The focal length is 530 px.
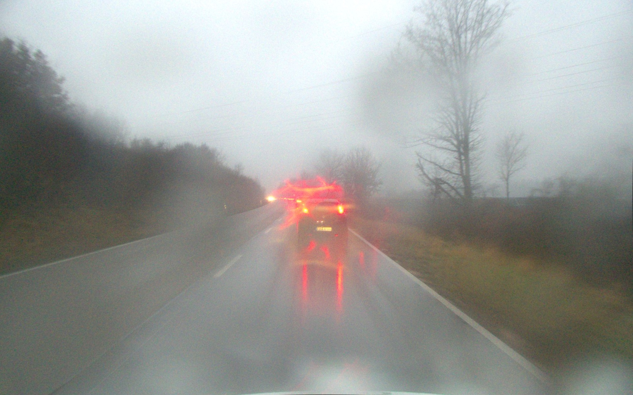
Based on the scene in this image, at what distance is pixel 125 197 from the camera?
29640 millimetres

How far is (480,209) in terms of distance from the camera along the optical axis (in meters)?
22.6

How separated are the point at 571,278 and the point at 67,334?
10.4 m

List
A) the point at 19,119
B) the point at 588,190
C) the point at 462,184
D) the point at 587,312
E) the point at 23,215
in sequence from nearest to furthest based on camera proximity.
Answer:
the point at 587,312, the point at 588,190, the point at 23,215, the point at 19,119, the point at 462,184

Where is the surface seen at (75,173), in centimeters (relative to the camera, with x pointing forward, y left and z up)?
(2372, 1098, 88)

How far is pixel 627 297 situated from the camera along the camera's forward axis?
30.9 feet

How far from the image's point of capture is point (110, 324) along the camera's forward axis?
645 cm

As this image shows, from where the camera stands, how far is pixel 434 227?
28.2m

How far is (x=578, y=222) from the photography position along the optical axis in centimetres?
1455

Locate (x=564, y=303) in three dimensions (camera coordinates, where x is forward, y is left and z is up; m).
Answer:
(9.04, -4.12, -1.78)

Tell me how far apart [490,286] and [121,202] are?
24.3m

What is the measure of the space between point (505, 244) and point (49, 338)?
1533 cm

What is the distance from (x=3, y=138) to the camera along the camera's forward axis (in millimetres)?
19269

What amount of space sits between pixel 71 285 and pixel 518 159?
41.5m

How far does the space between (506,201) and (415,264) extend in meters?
11.1

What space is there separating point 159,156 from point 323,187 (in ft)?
96.8

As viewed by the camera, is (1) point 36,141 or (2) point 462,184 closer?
(1) point 36,141

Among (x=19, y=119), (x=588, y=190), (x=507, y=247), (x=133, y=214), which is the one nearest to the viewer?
(x=588, y=190)

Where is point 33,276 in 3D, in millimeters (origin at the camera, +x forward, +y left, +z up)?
(10563, 5715, -1561)

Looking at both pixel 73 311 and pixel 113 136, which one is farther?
pixel 113 136

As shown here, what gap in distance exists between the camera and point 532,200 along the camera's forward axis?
1643 cm

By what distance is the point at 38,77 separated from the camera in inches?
802

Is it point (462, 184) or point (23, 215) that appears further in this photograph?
point (462, 184)
